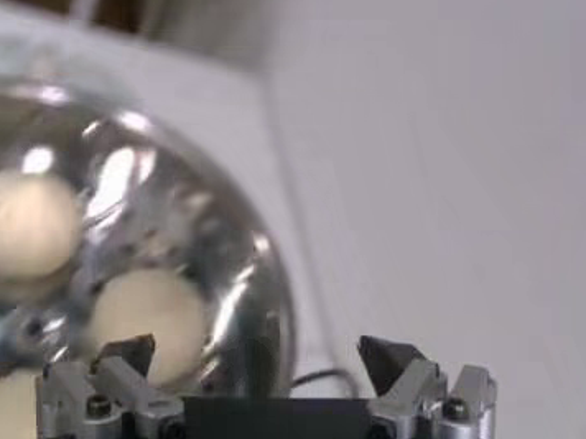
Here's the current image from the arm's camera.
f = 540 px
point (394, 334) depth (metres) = 0.54
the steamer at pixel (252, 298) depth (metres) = 0.35
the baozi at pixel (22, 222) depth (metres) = 0.32
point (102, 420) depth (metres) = 0.14
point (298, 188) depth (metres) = 0.75
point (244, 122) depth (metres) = 0.80
